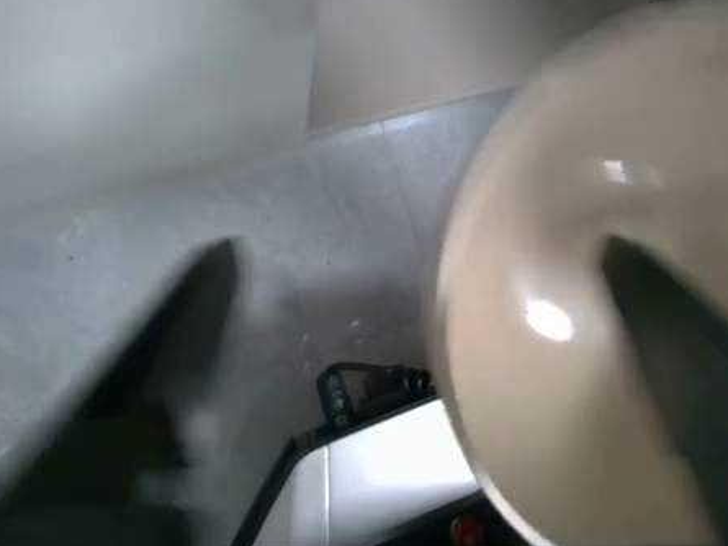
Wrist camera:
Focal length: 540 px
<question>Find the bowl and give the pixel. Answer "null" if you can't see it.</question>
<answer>647,157</answer>
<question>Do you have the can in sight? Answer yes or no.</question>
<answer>No</answer>
